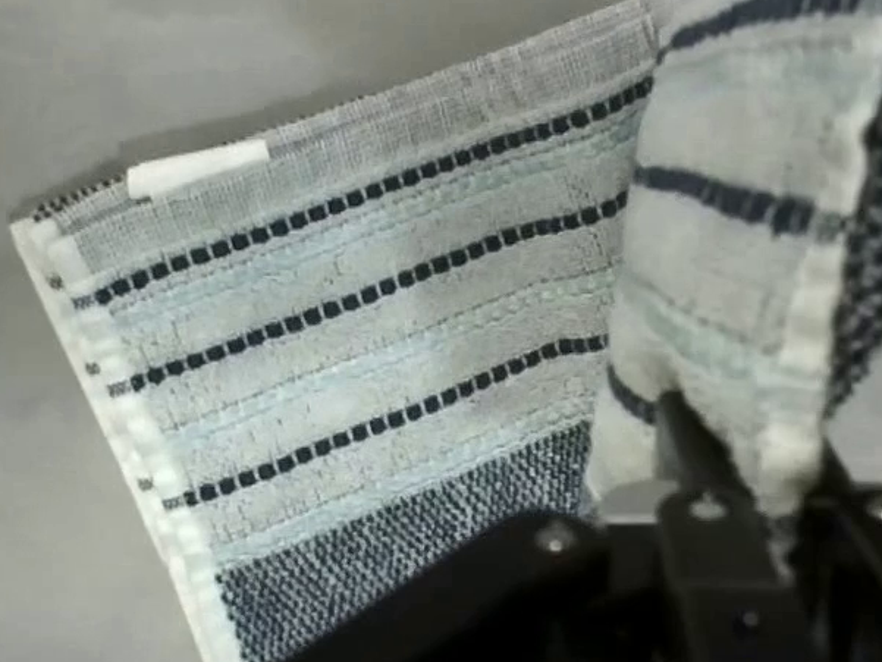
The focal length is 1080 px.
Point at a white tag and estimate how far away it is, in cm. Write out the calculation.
Position in the image: (198, 168)
Edge pixels: (128, 187), (266, 141)
Size in pixels = sqrt((266 - 128)^2 + (187 - 141)^2) = 145 px
True size: about 4.1 cm
Depth = focal length * true size / size in pixels = 1080 * 4.1 / 145 = 30.5 cm
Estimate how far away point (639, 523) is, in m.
0.13
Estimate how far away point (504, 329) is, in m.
0.34
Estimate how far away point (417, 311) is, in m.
0.33
